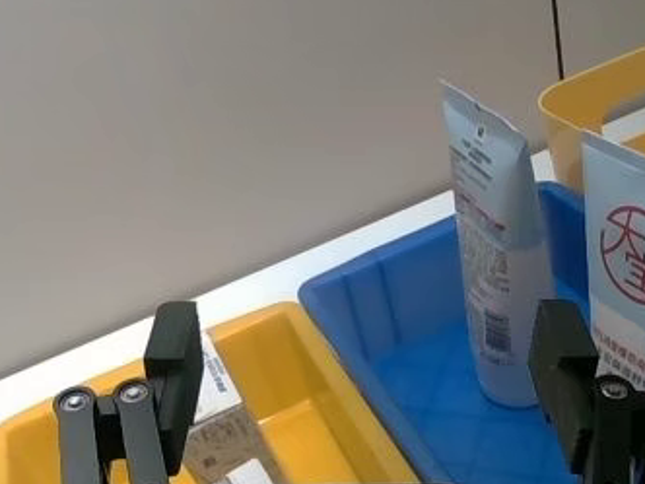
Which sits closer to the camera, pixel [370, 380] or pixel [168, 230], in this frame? pixel [370, 380]
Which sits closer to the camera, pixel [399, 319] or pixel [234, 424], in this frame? pixel [234, 424]
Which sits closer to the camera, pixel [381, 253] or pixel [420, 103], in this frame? pixel [381, 253]
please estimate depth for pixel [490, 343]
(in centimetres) 40.8
